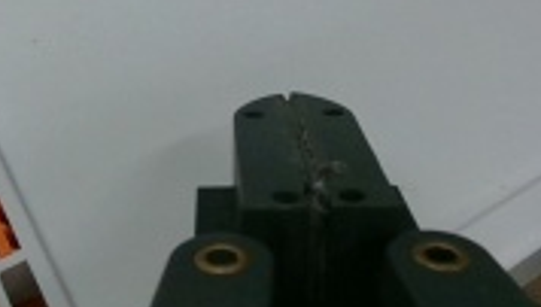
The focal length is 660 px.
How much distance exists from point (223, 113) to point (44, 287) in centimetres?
4.1

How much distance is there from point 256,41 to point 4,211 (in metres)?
0.058

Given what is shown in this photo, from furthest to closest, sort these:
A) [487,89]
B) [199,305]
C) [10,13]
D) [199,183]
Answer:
[10,13] > [487,89] > [199,183] > [199,305]

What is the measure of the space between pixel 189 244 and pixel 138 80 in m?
0.063

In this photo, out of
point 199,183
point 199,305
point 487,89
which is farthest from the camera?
point 487,89

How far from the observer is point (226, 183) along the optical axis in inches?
3.88

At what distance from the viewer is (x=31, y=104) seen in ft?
0.410

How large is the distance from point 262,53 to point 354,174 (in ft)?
0.175

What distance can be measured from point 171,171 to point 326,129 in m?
0.025

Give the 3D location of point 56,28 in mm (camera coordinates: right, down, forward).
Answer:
(-47, -27, 139)

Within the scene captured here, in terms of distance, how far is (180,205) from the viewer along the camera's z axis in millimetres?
96

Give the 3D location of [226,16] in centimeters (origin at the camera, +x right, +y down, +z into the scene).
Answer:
(-1.0, -3.0, 14.5)

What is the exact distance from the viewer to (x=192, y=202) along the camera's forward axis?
0.096m

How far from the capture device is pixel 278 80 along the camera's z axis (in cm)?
12.2

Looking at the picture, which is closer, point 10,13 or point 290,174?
point 290,174

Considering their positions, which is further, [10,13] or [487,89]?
[10,13]

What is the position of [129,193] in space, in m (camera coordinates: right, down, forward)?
(-0.023, 0.006, 0.104)

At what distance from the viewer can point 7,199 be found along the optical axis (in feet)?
0.357

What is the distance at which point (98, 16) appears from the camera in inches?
5.62

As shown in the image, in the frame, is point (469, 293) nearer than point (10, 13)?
Yes

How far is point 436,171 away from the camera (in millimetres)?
102

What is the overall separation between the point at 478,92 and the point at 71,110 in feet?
0.248

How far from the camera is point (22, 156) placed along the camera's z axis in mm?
117
